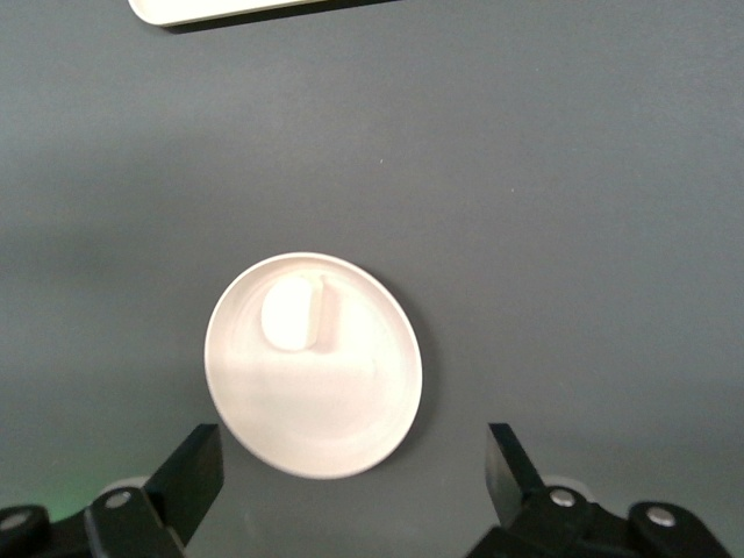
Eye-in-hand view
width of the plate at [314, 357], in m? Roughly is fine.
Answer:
About 0.19 metres, judging by the image.
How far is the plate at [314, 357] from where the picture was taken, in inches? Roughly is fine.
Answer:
The plate at [314, 357] sits about 16 inches away.
